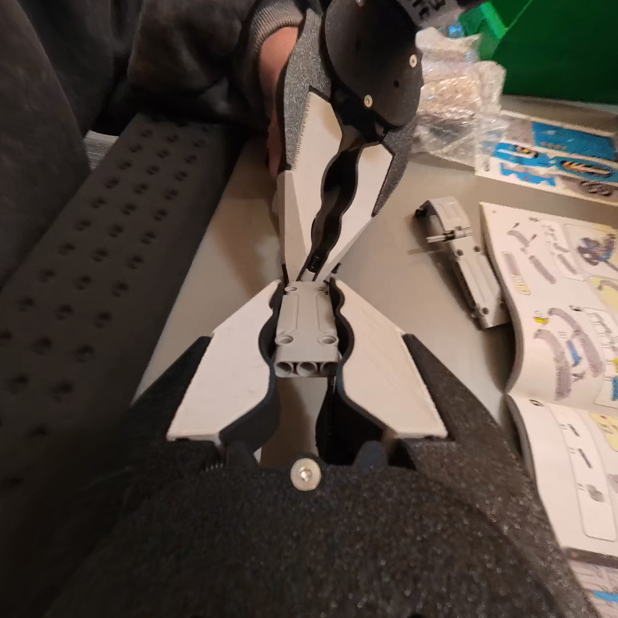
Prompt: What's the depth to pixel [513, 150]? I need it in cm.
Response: 28.8 cm

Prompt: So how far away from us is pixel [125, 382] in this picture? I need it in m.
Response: 0.153 m

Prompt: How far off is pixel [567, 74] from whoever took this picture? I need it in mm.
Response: 311 mm

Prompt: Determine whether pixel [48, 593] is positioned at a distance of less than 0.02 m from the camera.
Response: No

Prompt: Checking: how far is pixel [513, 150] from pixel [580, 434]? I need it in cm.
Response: 29.1 cm

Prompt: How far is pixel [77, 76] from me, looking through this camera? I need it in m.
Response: 0.227 m

